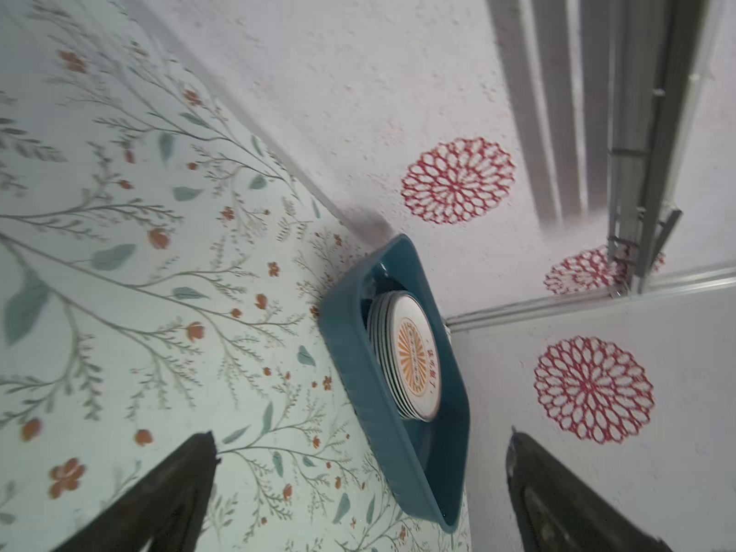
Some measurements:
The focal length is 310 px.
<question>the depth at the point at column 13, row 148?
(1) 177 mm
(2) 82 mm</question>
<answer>1</answer>
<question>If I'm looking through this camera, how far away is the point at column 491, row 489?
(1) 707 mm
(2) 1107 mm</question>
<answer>1</answer>
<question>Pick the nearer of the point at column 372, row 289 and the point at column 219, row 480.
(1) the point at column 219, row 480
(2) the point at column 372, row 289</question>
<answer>1</answer>
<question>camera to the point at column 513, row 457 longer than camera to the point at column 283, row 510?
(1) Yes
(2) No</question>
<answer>2</answer>
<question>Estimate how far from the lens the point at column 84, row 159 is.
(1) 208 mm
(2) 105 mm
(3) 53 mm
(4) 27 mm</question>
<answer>1</answer>
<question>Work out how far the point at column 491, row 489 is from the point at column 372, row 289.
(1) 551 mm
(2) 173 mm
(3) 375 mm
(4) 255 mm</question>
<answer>1</answer>
